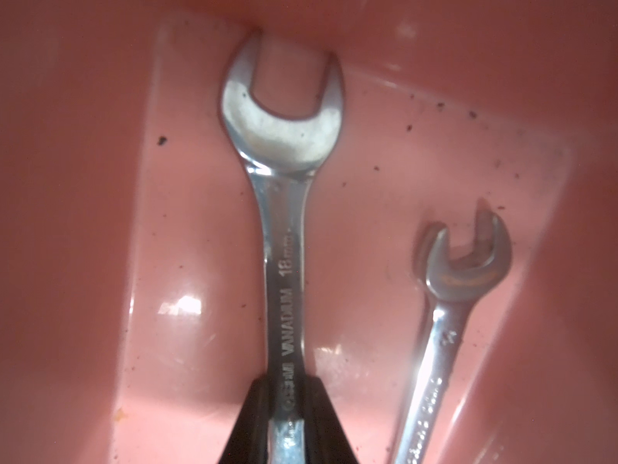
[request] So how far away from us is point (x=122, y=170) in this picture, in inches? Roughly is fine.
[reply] Approximately 3 inches
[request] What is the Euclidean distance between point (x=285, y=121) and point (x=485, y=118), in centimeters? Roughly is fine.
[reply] Approximately 6 centimeters
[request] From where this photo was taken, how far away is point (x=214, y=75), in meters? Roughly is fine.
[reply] Approximately 0.07 meters
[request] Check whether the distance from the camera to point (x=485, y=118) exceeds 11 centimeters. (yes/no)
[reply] No
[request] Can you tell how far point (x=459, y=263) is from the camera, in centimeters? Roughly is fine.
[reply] Approximately 9 centimeters
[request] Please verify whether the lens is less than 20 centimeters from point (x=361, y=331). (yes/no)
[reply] Yes
